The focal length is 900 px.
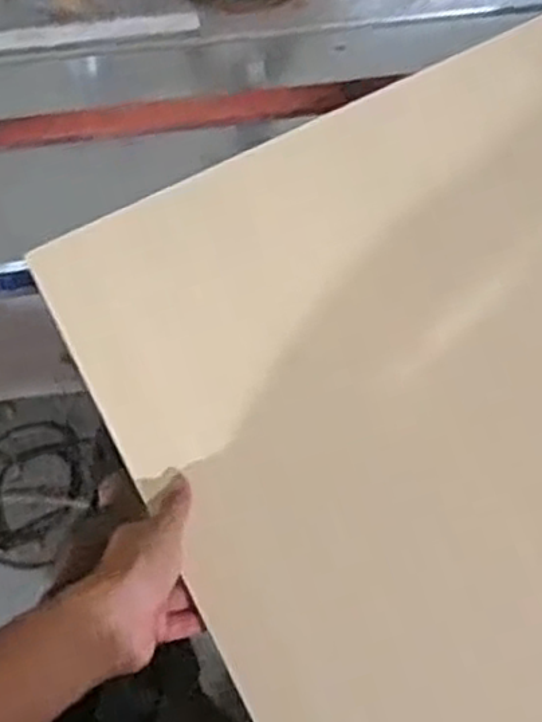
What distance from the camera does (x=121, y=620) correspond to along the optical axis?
1.740 feet

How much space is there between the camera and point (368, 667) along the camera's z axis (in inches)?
24.66

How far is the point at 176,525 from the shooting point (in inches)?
23.77

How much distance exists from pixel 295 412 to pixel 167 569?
147 millimetres

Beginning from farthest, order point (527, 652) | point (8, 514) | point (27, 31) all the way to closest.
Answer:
1. point (8, 514)
2. point (27, 31)
3. point (527, 652)

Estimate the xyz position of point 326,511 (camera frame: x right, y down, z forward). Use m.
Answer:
(0.038, 0.105, 0.648)

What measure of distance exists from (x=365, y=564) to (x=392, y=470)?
0.222 feet

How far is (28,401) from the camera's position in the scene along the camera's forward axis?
1.533 metres

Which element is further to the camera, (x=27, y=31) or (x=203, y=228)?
(x=27, y=31)

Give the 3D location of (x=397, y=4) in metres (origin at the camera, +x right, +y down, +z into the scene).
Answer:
(0.120, -0.338, 0.839)

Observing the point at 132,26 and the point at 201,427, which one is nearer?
the point at 201,427

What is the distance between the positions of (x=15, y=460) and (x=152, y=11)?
900mm

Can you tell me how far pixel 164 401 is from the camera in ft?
2.130

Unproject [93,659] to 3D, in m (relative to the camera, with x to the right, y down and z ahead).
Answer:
(-0.098, 0.162, 0.502)

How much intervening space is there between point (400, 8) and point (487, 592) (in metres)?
0.534

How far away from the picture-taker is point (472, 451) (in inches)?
25.82

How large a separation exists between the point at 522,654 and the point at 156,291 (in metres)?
0.354

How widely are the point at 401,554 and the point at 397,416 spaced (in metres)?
0.096

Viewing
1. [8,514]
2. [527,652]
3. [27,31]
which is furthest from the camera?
[8,514]

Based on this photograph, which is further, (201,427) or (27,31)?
(27,31)

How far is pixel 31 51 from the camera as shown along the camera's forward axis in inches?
31.62

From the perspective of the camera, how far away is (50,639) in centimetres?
48.6

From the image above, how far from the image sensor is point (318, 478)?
65.2 centimetres
